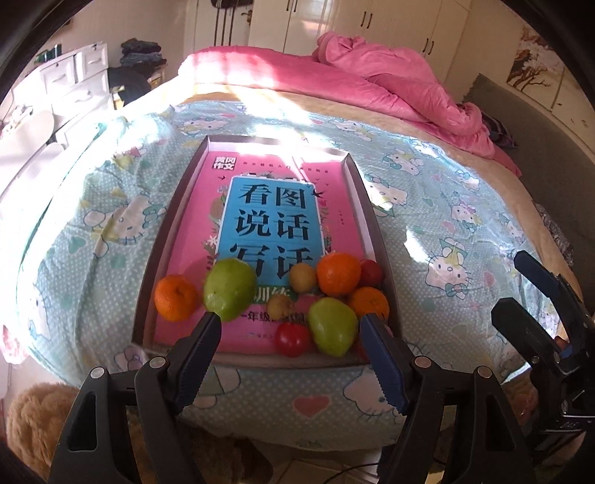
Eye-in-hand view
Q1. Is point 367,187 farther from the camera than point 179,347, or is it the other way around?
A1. point 367,187

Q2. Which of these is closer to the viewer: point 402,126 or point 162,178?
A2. point 162,178

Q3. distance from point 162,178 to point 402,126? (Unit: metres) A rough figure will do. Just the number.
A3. 0.73

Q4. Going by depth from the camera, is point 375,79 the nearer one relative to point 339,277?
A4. Nope.

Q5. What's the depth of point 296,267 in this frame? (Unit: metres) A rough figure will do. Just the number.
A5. 0.20

